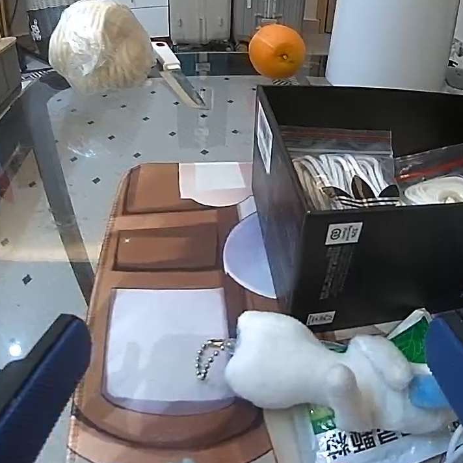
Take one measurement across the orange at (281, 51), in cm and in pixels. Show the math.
True size ~ 6.2 cm
Opposite edges: (248, 51), (305, 51)
Apparent size = 305 - 248 = 57 px
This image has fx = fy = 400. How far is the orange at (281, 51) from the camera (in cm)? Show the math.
Distance from the camera = focal length * true size / apparent size = 400 * 6.2 / 57 = 43.5 cm
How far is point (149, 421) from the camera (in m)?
0.14
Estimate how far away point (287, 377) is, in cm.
13.5
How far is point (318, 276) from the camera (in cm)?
15.4
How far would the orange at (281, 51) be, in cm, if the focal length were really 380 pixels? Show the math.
Distance from the camera = focal length * true size / apparent size = 380 * 6.2 / 57 = 41.3 cm
